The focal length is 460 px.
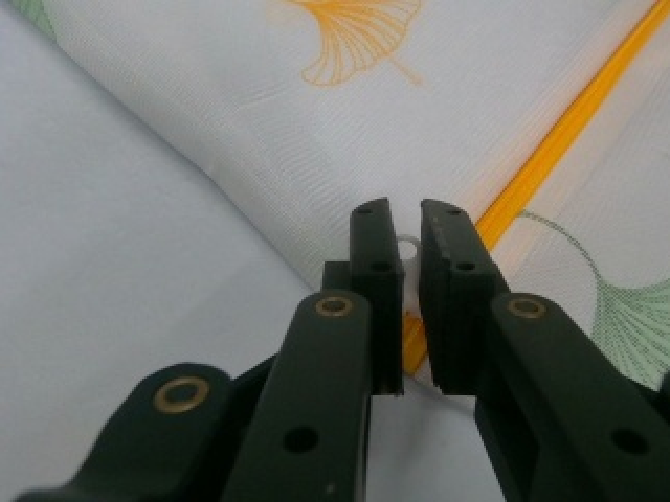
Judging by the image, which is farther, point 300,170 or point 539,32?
point 539,32

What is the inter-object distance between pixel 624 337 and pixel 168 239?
0.440ft

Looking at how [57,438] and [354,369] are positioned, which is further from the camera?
[57,438]

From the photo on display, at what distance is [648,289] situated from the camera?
0.427ft

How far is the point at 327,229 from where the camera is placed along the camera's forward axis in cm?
12.9

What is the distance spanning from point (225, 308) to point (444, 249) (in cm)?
6.7

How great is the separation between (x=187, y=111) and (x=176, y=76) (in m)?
0.012

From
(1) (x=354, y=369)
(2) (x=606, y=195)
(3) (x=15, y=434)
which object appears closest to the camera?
(1) (x=354, y=369)

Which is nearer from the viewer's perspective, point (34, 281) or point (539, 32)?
point (34, 281)

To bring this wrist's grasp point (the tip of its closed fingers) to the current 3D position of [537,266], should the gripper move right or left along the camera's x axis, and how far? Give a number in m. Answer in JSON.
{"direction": "right", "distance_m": 0.047}

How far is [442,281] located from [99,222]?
0.324 feet

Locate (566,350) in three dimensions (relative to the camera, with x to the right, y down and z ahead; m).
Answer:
(0.032, 0.014, 0.061)

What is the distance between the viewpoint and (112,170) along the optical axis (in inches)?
5.33

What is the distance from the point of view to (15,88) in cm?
14.1

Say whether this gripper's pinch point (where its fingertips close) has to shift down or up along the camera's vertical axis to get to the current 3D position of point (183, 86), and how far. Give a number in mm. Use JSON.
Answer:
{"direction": "up", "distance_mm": 44}

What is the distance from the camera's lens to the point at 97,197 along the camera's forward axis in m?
0.133

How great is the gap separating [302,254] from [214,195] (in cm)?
3.2

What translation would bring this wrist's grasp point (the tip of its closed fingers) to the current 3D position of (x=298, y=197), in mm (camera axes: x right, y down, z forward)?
(-24, -11, 24)

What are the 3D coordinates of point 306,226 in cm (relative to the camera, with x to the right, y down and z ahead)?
(-0.8, -0.7, 12.9)

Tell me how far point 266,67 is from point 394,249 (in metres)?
0.086

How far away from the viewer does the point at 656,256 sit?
0.134 meters

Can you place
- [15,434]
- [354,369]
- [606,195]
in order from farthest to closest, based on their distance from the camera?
[606,195], [15,434], [354,369]

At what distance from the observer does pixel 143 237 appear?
0.427 ft

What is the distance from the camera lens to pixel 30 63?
0.144m

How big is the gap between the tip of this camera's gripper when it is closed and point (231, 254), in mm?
49

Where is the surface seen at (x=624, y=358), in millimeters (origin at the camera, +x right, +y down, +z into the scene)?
(84, 31, 124)

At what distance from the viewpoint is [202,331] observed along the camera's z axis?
12.3 centimetres
